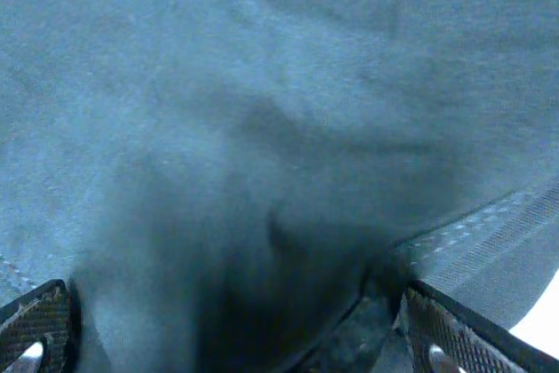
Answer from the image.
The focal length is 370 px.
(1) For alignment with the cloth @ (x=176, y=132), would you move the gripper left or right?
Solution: Left
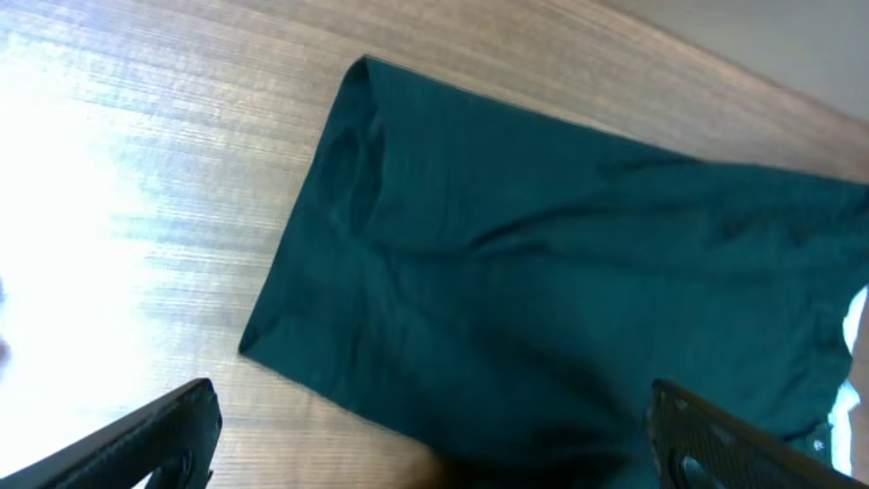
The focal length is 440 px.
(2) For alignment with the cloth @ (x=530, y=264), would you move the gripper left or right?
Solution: Right
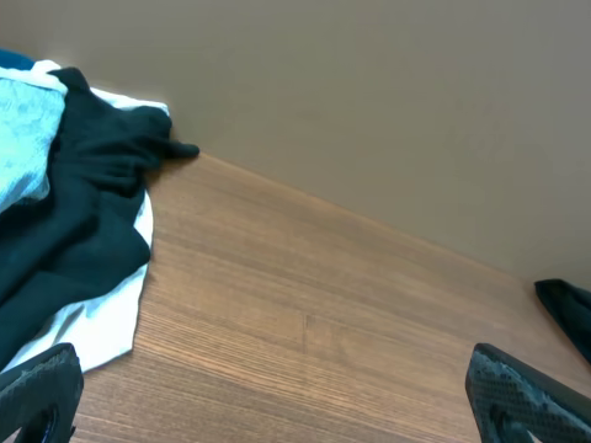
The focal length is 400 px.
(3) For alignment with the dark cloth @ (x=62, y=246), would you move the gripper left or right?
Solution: Left
